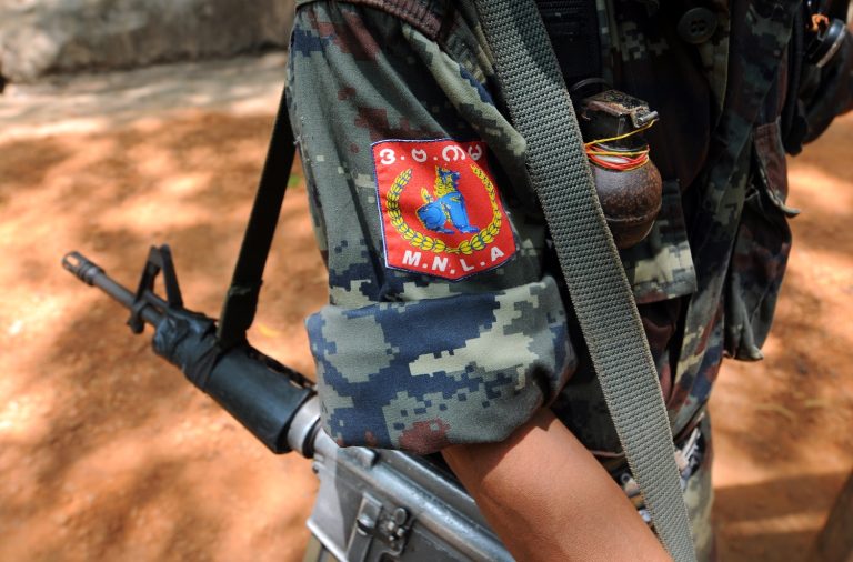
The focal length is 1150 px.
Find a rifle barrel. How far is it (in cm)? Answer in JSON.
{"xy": [110, 285], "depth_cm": 142.3}
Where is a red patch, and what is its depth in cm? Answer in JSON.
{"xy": [440, 208], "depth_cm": 72.5}
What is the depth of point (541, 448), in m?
0.734
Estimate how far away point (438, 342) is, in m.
0.720
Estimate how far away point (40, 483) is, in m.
1.779
